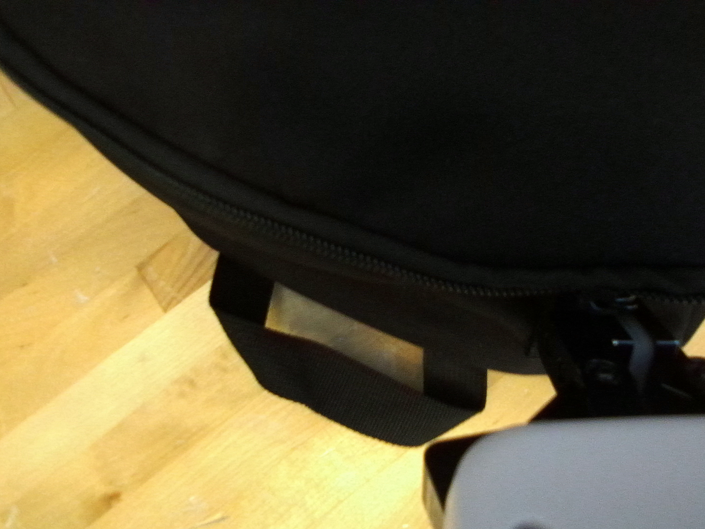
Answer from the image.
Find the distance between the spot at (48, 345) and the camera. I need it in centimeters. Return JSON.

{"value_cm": 24.7}

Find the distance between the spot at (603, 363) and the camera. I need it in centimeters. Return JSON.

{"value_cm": 11.2}

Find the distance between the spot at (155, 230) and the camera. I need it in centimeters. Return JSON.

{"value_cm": 24.9}

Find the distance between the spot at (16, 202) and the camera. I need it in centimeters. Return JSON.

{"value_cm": 26.6}

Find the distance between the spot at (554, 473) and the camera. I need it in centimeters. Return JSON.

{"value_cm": 7.0}

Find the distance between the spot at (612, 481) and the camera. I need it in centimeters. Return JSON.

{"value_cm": 6.8}

